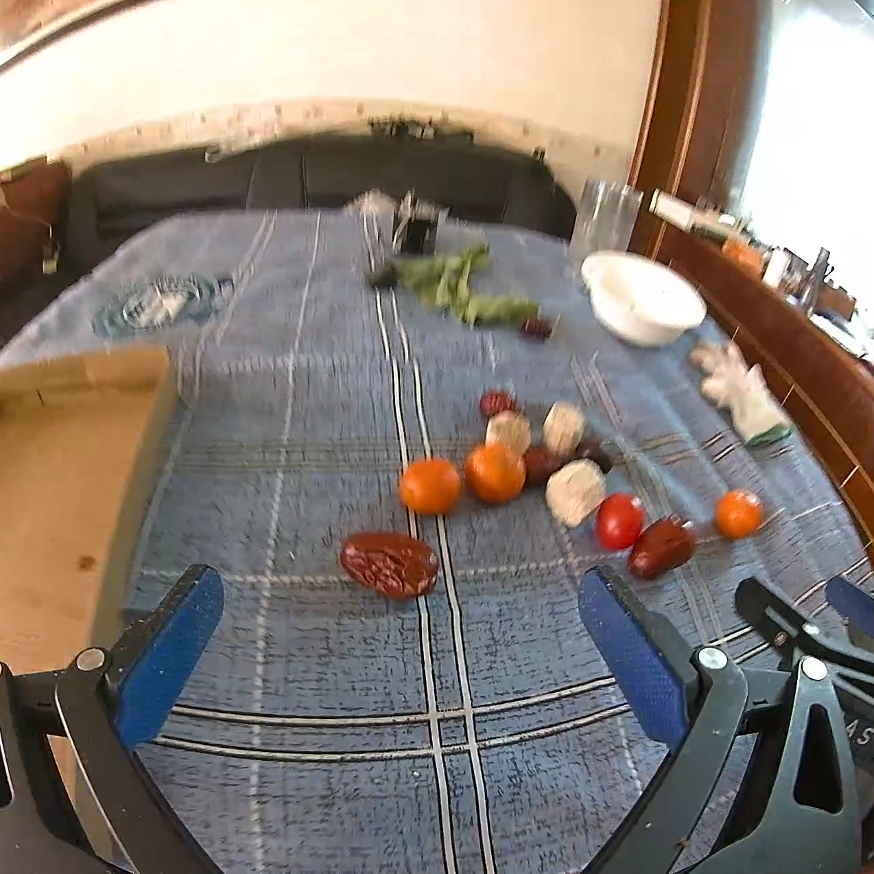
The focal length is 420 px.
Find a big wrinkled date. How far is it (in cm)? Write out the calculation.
Pixel: (389, 564)
Edges: (342, 542), (435, 582)
Apparent size = sqrt((435 - 342)^2 + (582 - 542)^2) = 101 px
Real size: about 4.5 cm
Distance = focal length * real size / apparent size = 420 * 4.5 / 101 = 18.7 cm
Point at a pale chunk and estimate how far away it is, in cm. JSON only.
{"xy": [574, 492], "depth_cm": 21.0}
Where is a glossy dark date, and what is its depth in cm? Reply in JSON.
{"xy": [662, 549], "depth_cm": 18.9}
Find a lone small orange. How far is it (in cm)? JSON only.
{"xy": [737, 512], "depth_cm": 21.0}
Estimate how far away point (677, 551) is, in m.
0.187
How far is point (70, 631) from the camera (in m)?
0.138
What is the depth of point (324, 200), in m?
1.132
